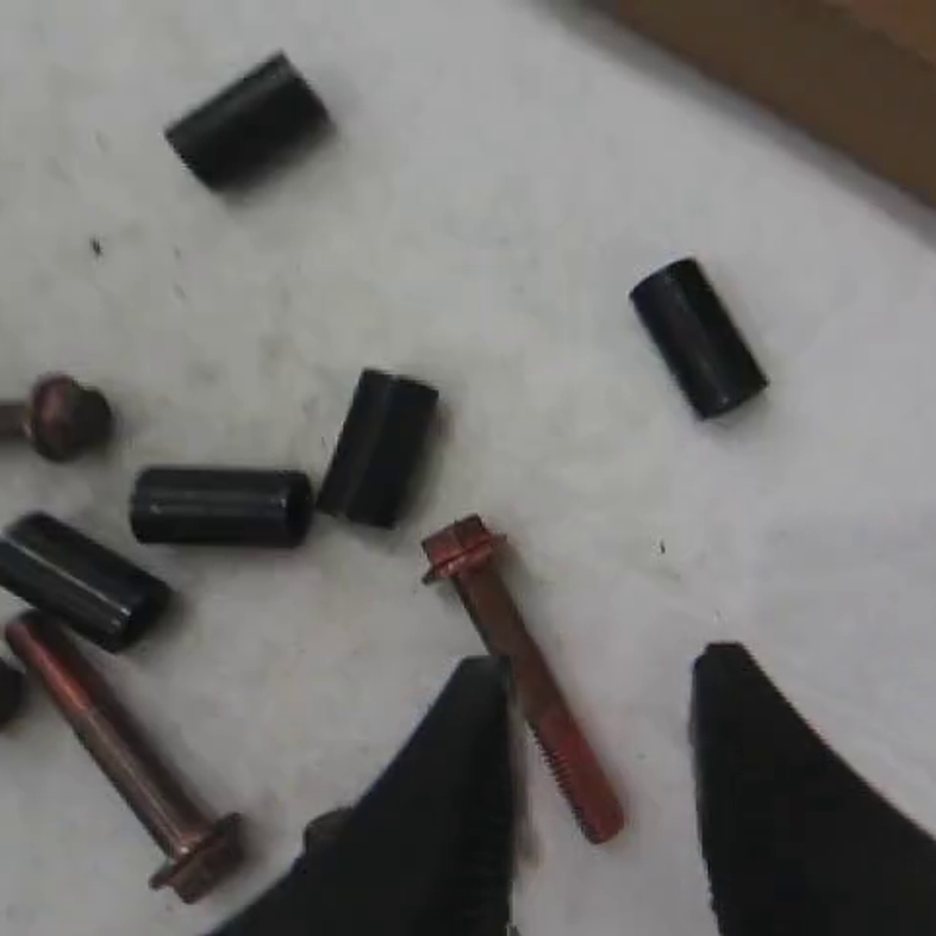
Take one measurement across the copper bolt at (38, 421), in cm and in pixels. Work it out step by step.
Real span ≈ 1.5 cm
Edges: (38, 381), (38, 453)
Span in pixels = 453 - 381 = 72 px
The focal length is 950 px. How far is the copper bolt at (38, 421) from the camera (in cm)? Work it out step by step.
Distance = focal length · real span / span in pixels = 950 · 1.5 / 72 = 19.8 cm
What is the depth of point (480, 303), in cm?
21.6
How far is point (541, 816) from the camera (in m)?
0.206
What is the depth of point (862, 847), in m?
0.075
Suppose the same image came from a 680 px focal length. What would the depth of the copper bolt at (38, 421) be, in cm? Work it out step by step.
Distance = focal length · real span / span in pixels = 680 · 1.5 / 72 = 14.2 cm
